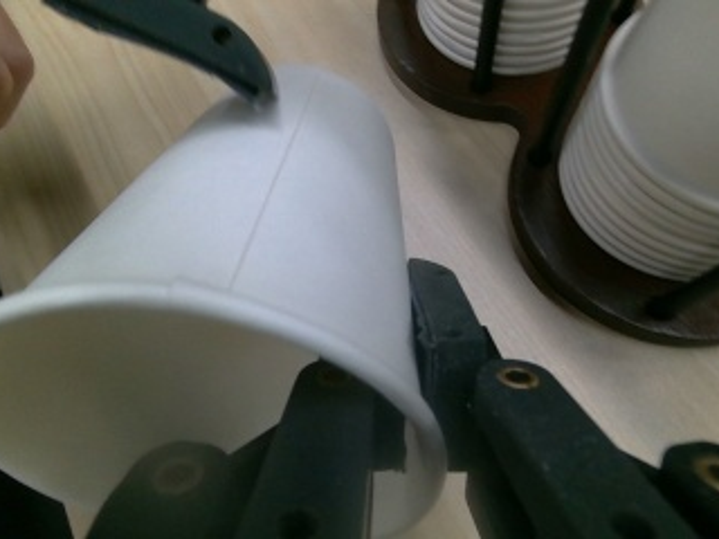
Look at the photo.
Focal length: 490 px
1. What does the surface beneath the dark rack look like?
It is a light-coloured surface with a wood-grain look.
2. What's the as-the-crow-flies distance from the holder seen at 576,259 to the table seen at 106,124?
around 20.0 cm
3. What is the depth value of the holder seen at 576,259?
around 16.0 cm
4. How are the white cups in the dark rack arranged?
They are stacked inside one another.
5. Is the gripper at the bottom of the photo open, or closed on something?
It is closed on the wall of a white cup.
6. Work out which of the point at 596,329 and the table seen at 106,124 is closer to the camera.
the point at 596,329
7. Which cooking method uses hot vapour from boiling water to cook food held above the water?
Steaming
